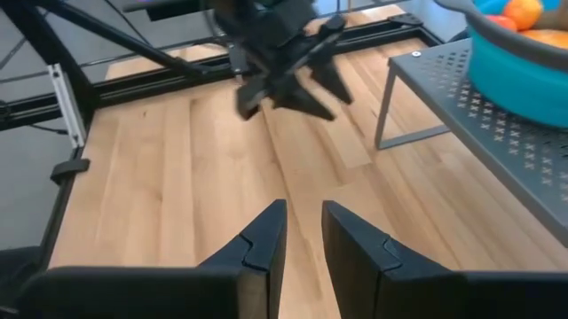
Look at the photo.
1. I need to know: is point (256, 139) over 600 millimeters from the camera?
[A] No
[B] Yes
[A]
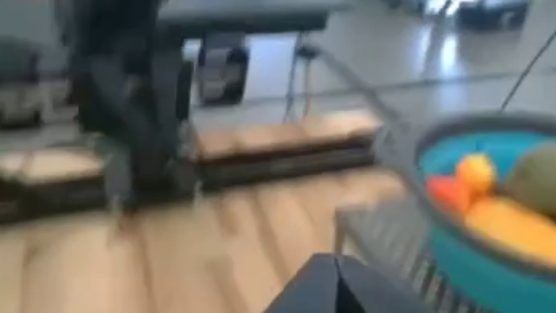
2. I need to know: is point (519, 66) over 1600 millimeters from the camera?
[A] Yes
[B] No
[A]
